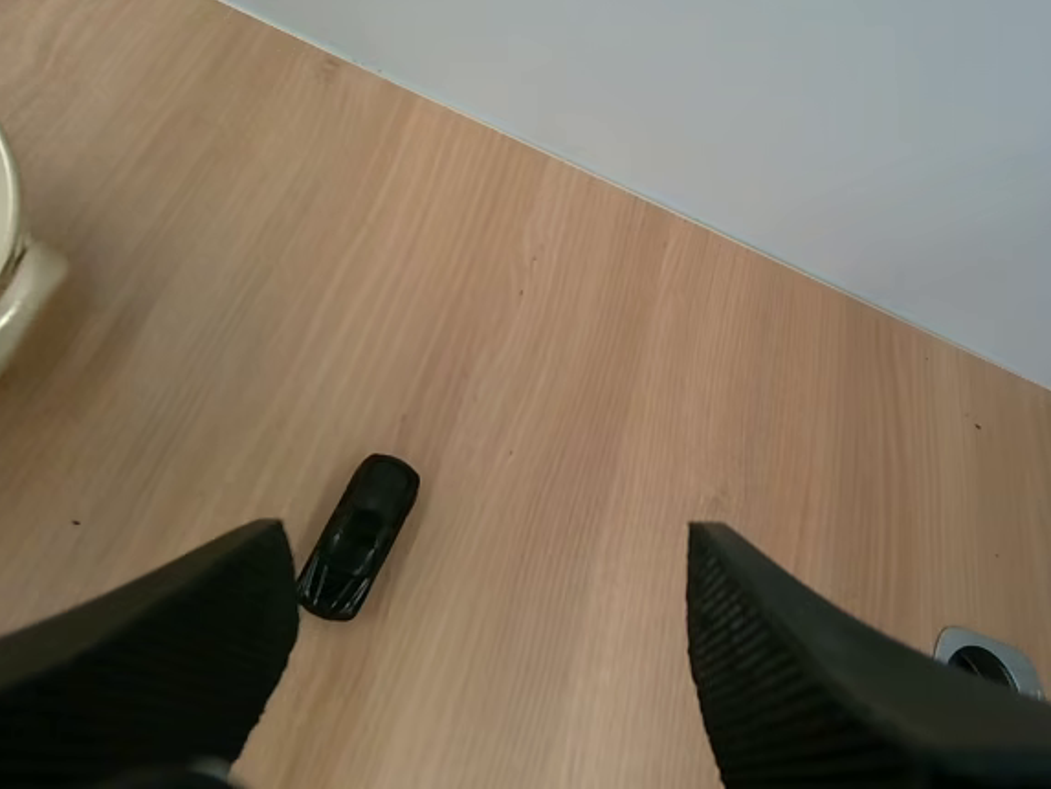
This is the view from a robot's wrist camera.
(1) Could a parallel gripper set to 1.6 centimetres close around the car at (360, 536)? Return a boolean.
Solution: False
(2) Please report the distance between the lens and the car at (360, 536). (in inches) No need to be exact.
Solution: The car at (360, 536) lies at roughly 11 inches from the camera.
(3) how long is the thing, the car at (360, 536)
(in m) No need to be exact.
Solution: The span of the car at (360, 536) along its longest direction is 0.07 metres.
